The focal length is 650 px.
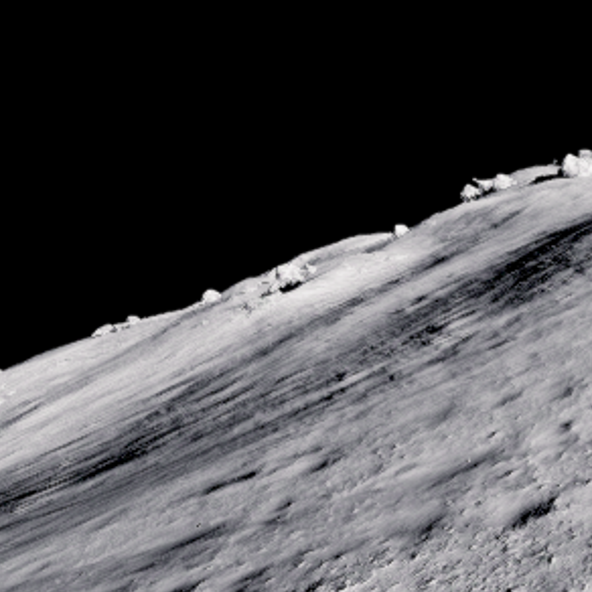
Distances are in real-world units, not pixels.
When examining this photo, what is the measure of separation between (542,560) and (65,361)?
53.2m

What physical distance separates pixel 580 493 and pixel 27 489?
19149 millimetres

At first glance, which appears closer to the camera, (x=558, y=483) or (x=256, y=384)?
(x=558, y=483)

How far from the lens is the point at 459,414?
10349 mm

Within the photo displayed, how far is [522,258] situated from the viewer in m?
25.5

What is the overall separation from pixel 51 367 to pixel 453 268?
113 ft

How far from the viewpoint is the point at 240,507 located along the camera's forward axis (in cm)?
997

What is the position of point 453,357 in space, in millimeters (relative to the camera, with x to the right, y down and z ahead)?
(3698, 1475, 14622)

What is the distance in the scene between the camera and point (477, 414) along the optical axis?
32.8 feet

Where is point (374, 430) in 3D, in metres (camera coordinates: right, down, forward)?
(1.43, 2.43, 11.30)

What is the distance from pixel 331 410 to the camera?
47.0 feet

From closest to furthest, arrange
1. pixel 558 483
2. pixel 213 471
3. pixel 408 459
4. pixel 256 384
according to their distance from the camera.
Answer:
1. pixel 558 483
2. pixel 408 459
3. pixel 213 471
4. pixel 256 384

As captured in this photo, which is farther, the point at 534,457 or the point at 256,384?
the point at 256,384

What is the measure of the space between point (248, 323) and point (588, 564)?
38567mm

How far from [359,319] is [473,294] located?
8.73 metres

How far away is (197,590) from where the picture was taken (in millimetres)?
7285

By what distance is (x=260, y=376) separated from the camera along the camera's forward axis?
26.6 m

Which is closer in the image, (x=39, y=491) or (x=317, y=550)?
(x=317, y=550)

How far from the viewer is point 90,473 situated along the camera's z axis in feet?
64.6

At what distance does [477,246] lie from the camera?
41.3 meters

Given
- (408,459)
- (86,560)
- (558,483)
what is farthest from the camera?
(86,560)

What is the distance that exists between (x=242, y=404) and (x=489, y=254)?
58.7 ft

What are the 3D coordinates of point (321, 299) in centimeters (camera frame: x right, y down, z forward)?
(197, 39, 4379)
